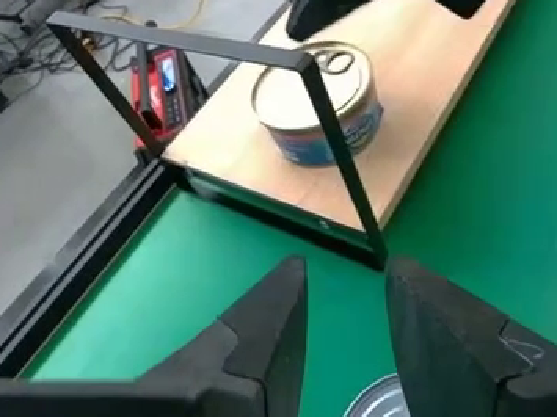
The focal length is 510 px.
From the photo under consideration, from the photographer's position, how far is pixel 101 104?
2181 mm

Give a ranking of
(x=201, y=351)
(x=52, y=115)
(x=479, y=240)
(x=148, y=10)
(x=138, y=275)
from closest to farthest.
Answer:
(x=201, y=351) < (x=479, y=240) < (x=138, y=275) < (x=52, y=115) < (x=148, y=10)

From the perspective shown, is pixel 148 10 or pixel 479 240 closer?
pixel 479 240

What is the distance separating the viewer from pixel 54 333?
1.361ft

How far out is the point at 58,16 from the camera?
0.322m

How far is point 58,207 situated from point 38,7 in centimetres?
163.0

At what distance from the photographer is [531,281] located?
0.991 feet

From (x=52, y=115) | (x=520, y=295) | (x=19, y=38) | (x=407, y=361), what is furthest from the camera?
(x=19, y=38)

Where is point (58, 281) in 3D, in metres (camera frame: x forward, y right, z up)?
(0.423, -0.178, -0.059)

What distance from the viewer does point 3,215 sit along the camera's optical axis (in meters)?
1.981

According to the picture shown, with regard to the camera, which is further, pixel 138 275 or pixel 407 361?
pixel 138 275

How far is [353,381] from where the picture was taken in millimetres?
307

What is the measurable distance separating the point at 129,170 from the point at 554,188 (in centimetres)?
171.6

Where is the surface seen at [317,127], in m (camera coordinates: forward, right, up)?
(0.309, 0.024, 0.050)

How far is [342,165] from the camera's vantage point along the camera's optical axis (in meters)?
0.254

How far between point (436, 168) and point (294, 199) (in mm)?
114

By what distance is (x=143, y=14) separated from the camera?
2510 millimetres

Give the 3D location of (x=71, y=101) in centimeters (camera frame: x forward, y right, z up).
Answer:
(228.2, -92.0, 48.1)

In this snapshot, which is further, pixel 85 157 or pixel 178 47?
pixel 85 157

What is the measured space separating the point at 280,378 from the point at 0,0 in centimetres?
347.6

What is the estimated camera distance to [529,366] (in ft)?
0.196

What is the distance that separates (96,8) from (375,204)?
112.52 inches

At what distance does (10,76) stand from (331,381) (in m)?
2.813
